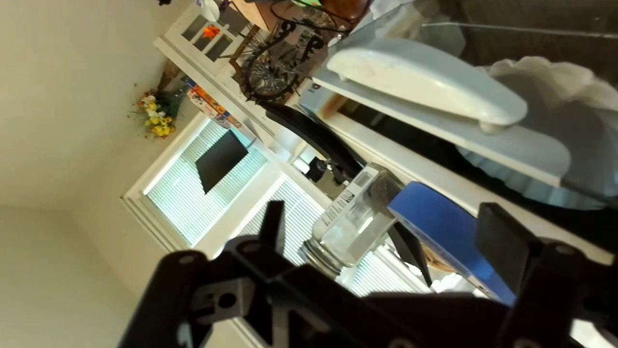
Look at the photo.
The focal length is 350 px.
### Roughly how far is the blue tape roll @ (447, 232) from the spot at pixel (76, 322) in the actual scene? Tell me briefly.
Close to 239.0cm.

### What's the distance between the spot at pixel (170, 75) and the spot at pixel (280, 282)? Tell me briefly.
299.7cm or so.

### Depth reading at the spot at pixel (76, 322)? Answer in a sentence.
Its depth is about 198.3cm.

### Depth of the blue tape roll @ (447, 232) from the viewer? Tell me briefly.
Close to 21.2cm.

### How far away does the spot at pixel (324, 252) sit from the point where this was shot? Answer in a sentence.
I'd say 28.9cm.

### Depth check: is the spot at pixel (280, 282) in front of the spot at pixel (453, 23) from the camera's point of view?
yes

